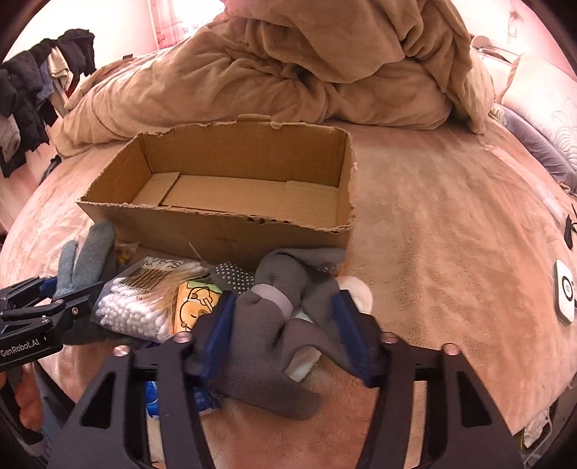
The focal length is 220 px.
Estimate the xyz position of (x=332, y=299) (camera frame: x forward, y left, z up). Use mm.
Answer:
(111, -25, -33)

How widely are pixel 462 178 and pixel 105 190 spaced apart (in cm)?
47.3

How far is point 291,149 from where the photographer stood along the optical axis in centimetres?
20.7

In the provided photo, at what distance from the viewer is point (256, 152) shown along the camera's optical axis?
216mm

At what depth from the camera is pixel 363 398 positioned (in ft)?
0.361

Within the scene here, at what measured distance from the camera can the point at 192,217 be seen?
0.403ft

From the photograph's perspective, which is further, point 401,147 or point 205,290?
point 401,147

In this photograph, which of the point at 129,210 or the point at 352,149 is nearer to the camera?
the point at 129,210

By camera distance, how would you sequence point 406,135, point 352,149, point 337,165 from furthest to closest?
point 406,135
point 337,165
point 352,149

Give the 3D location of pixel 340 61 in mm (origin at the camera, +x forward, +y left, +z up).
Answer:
(239, -80, 252)

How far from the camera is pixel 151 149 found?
9.12 inches

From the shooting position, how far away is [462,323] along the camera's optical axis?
0.128 metres

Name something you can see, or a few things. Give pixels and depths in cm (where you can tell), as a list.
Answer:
- dark grey fabric glove (263, 346): 9.7 cm
- heaped tan duvet (307, 72)
- yellow packet (195, 303): 12.7 cm

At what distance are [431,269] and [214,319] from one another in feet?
0.569

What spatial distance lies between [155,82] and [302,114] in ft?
0.959

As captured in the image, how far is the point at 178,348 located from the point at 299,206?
0.167 metres

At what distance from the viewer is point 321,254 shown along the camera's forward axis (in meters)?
0.121

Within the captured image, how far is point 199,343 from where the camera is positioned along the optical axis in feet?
0.239
